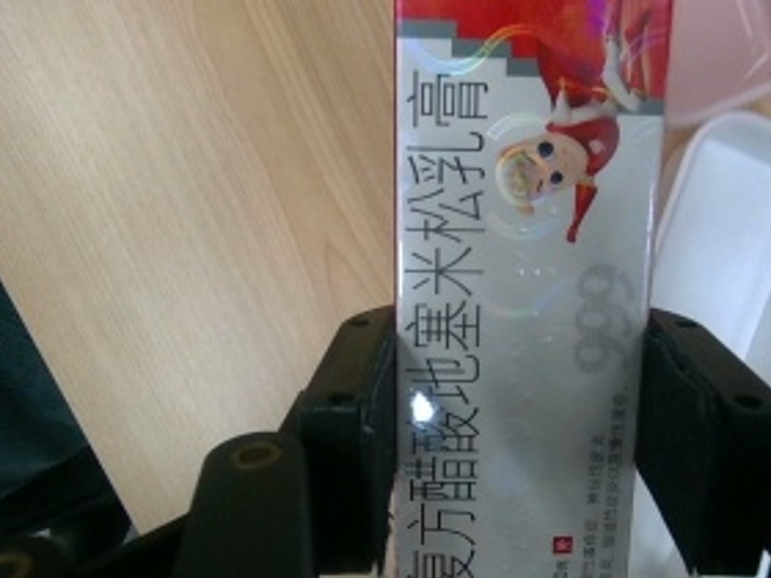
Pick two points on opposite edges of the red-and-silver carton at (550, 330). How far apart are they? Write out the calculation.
Physical span ≈ 3.8 cm
Opposite edges: (399, 325), (643, 334)
Span in the image = sqrt((643 - 399)^2 + (334 - 325)^2) = 244 px
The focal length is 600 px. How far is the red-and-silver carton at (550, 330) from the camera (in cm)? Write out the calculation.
Depth = focal length * physical span / span in the image = 600 * 3.8 / 244 = 9.3 cm
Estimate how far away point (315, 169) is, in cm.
25.9
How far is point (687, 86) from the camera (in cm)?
27.7
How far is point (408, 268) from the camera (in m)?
0.091
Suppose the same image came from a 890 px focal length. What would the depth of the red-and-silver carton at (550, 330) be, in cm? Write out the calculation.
Depth = focal length * physical span / span in the image = 890 * 3.8 / 244 = 13.9 cm
